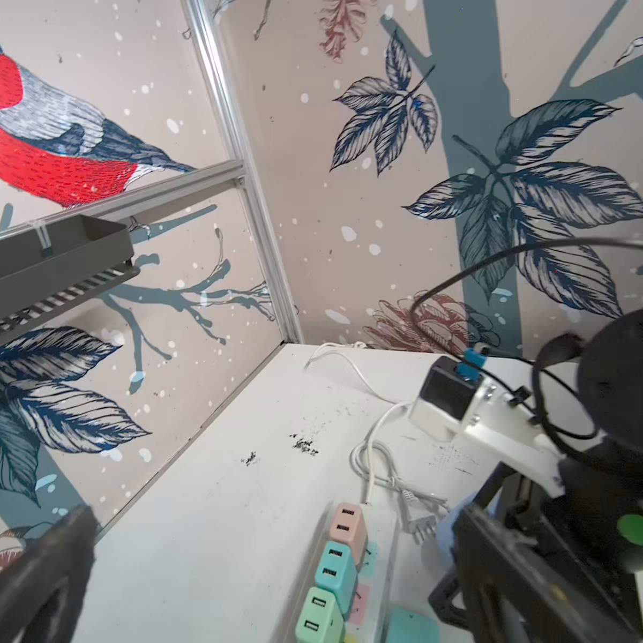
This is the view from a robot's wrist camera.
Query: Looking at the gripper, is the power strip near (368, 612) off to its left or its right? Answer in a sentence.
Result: Compared with the jaws, the power strip near (368, 612) is off to the right.
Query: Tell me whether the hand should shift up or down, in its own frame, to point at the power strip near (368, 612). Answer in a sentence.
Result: In the gripper's frame, pointing straight at the power strip near (368, 612) requires the gripper to move down.
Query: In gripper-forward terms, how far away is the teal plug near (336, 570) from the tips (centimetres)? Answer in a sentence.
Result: The along-axis distance from the fingertips to the teal plug near (336, 570) works out to 13.3 centimetres.
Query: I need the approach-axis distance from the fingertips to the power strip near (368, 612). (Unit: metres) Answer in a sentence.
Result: For the fingertips to be even with the power strip near (368, 612), the arm must advance 0.120 metres.
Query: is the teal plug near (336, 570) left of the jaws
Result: No.
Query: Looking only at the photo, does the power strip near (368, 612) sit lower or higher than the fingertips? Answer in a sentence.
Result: In the photo, the power strip near (368, 612) appears lower than the fingertips.
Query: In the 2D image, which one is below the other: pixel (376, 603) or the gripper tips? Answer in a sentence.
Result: In the 2D image, pixel (376, 603) is below the gripper tips.
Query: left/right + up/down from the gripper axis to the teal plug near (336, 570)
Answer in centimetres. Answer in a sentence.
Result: The alignment correction needed for the teal plug near (336, 570) in the end effector's frame is 6.1 centimetres to the right and 25.4 centimetres down.
